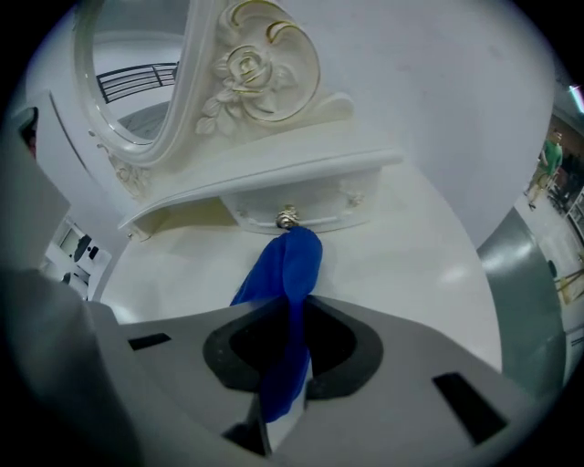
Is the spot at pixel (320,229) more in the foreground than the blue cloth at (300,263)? No.
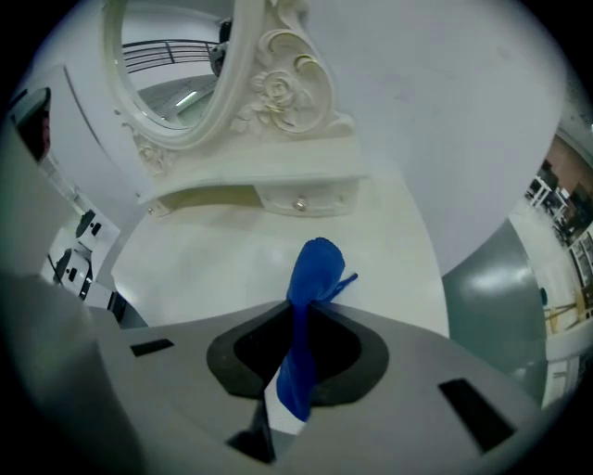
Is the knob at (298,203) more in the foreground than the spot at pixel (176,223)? Yes.
